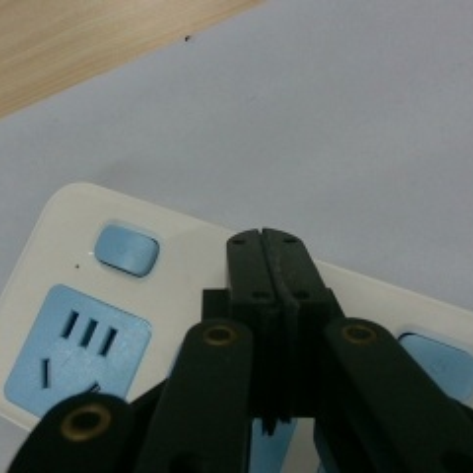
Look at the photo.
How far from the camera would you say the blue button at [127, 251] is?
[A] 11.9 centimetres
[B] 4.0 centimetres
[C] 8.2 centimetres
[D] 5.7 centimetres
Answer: [A] 11.9 centimetres
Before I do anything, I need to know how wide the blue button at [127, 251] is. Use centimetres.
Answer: 1.1 centimetres
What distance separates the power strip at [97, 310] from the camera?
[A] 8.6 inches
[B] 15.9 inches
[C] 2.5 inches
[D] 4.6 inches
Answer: [D] 4.6 inches
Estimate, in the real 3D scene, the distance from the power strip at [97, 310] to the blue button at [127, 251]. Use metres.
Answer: 0.018 metres
